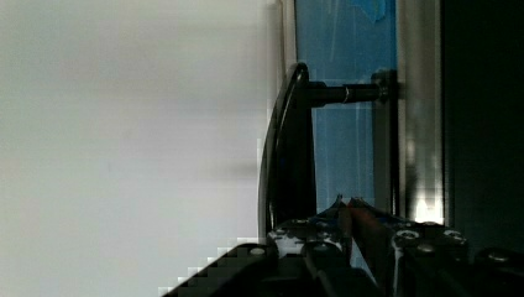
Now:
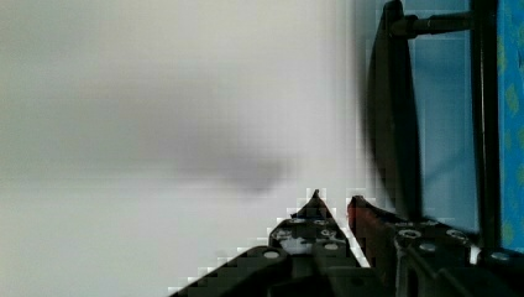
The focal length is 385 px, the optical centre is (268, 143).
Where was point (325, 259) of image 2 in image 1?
on the gripper
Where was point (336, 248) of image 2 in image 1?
on the gripper
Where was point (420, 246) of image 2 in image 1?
on the gripper
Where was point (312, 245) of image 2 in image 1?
on the gripper
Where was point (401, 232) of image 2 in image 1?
on the gripper
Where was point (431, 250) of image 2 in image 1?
on the gripper
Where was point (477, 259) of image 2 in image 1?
on the gripper
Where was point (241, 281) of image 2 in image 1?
on the gripper
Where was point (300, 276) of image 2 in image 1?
on the gripper
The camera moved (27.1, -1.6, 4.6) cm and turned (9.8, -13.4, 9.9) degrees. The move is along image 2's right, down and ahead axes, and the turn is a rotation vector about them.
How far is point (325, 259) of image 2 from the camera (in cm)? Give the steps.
Same point in image 1: it moves with the camera, so can't triangulate
Estimated depth ≈ 10.4 cm
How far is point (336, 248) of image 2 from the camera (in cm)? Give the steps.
Same point in image 1: it moves with the camera, so can't triangulate
Estimated depth ≈ 11.3 cm
